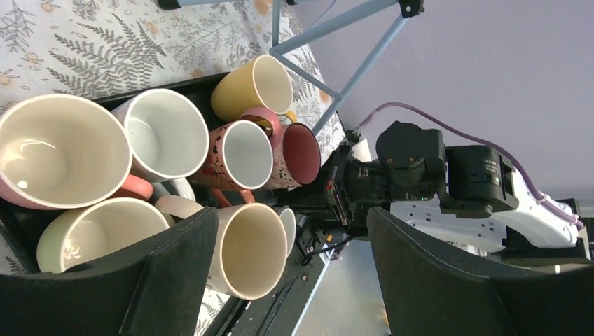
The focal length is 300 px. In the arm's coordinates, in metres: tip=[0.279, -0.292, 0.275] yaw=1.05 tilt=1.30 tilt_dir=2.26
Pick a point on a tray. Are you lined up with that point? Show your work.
Tray: at (23, 222)
Going straight down, the gripper lands at: (99, 226)
Gap right in the image: about -0.053 m
Gap up in the image: about 0.002 m
Image right, in the arm's axes = (cos(yaw), sin(yaw)) = (cos(1.05), sin(1.05)) = (0.498, 0.867)
Image up, in the arm's axes = (-sin(yaw), cos(yaw)) = (-0.867, 0.498)
Move = gap right * image right + gap up * image up = -0.053 * (0.498, 0.867) + 0.002 * (-0.867, 0.498) = (-0.028, -0.045) m
Target = tip + move = (0.279, -0.292) + (-0.028, -0.045) = (0.251, -0.337) m
Distance to move = sqrt((-0.028)^2 + (-0.045)^2) = 0.053 m
Lined up (within 0.02 m)? 0.053 >= 0.02, so no
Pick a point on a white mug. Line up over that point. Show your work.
White mug: at (92, 231)
Going straight down, the gripper lands at: (99, 226)
Gap right in the image: about -0.001 m
Gap up in the image: about -0.004 m
Image right, in the arm's axes = (cos(yaw), sin(yaw)) = (cos(1.05), sin(1.05)) = (0.498, 0.867)
Image up, in the arm's axes = (-sin(yaw), cos(yaw)) = (-0.867, 0.498)
Move = gap right * image right + gap up * image up = -0.001 * (0.498, 0.867) + (-0.004) * (-0.867, 0.498) = (0.003, -0.003) m
Target = tip + move = (0.279, -0.292) + (0.003, -0.003) = (0.282, -0.295) m
Distance to move = sqrt(0.003^2 + (-0.003)^2) = 0.004 m
Lined up to begin with (within 0.02 m)? 0.004 < 0.02, so yes
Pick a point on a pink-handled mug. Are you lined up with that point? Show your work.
Pink-handled mug: at (293, 143)
Going straight down, the gripper lands at: (99, 226)
Gap right in the image: about 0.189 m
Gap up in the image: about 0.121 m
Image right, in the arm's axes = (cos(yaw), sin(yaw)) = (cos(1.05), sin(1.05)) = (0.498, 0.867)
Image up, in the arm's axes = (-sin(yaw), cos(yaw)) = (-0.867, 0.498)
Move = gap right * image right + gap up * image up = 0.189 * (0.498, 0.867) + 0.121 * (-0.867, 0.498) = (-0.011, 0.224) m
Target = tip + move = (0.279, -0.292) + (-0.011, 0.224) = (0.268, -0.068) m
Distance to move = sqrt((-0.011)^2 + 0.224^2) = 0.224 m
Lined up (within 0.02 m)? 0.224 >= 0.02, so no
